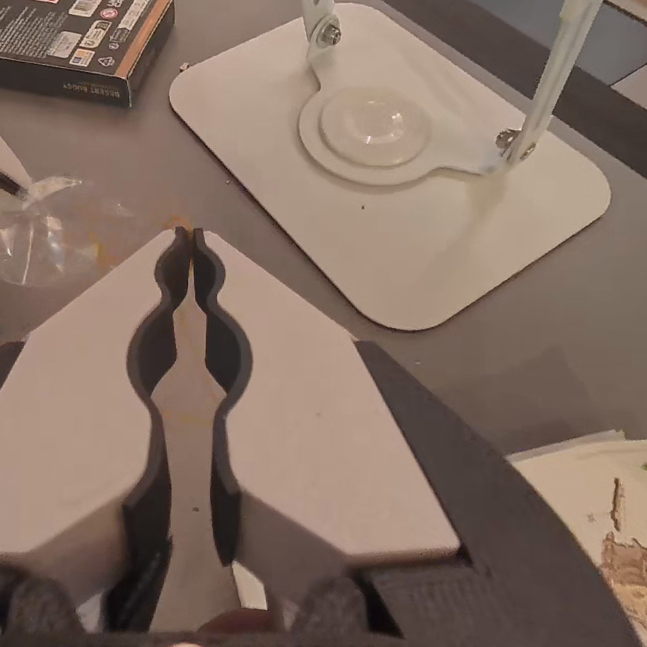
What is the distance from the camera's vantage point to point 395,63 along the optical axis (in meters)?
0.377

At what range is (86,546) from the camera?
0.208ft

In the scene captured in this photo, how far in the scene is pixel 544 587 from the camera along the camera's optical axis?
70 mm

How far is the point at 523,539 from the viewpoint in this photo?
0.074m

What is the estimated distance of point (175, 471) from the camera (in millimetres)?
241

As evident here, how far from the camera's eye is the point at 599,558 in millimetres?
234

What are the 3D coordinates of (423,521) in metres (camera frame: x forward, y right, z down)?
(0.073, 0.011, 0.023)

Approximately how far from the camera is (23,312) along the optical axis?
262mm

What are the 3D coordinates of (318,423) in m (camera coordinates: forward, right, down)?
(0.083, -0.002, 0.014)

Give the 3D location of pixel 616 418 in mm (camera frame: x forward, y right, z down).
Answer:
(287, 121, 40)

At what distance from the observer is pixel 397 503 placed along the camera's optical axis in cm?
7.4

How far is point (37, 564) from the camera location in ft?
0.193
